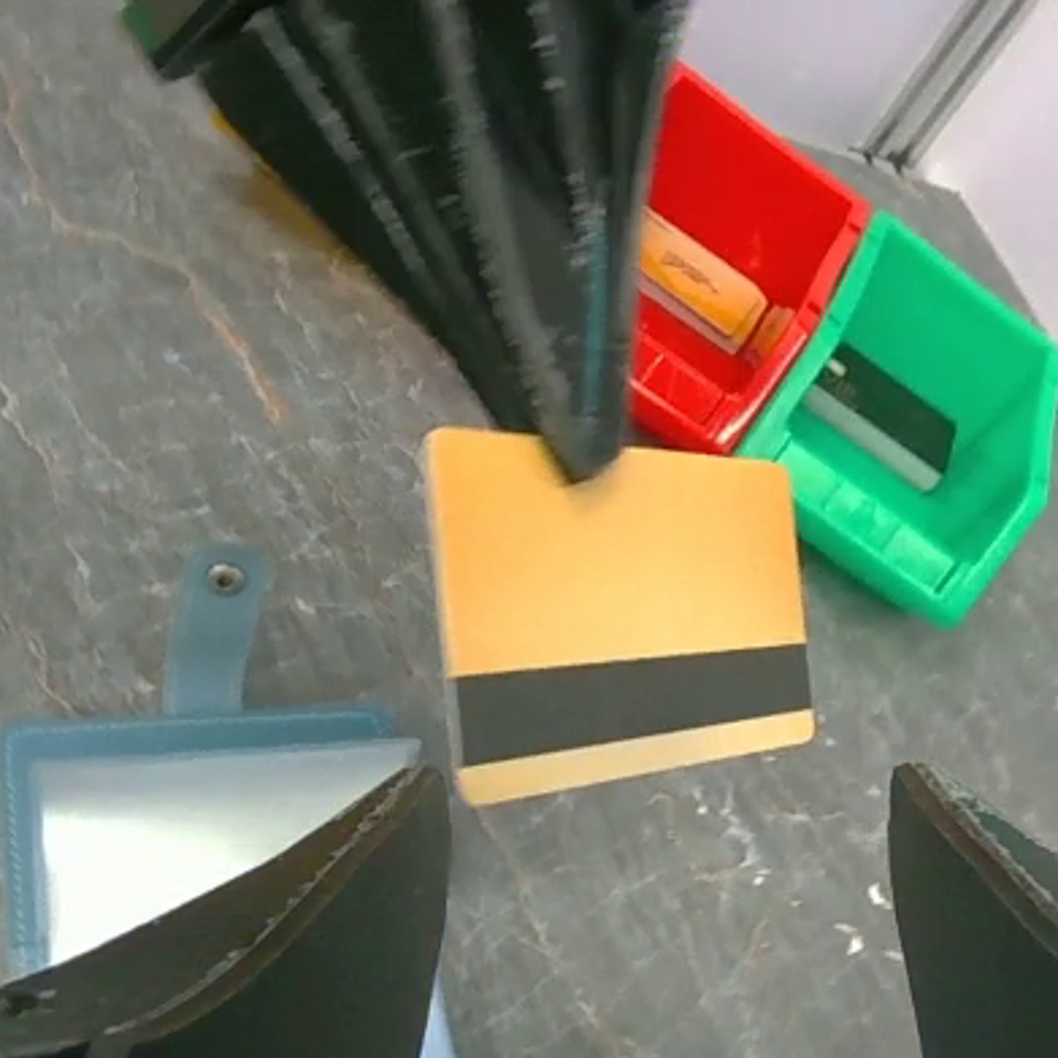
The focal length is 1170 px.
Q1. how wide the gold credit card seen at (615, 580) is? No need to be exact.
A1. It measures about 5 centimeters.

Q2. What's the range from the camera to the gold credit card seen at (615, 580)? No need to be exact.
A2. 19 centimeters.

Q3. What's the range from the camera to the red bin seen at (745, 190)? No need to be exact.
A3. 57 centimeters or so.

